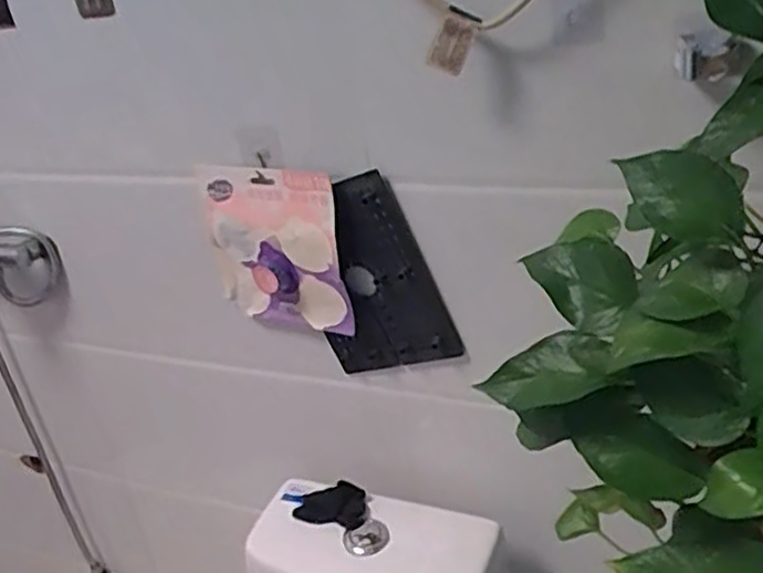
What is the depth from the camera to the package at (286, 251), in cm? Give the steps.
Edges: (277, 169), (277, 321)
Real size across the view ≈ 19.8 cm
Size in pixels = 321 - 169 = 152 px
Focal length ≈ 740 px
Distance from the camera = focal length · real size / size in pixels = 740 · 19.8 / 152 = 96.4 cm
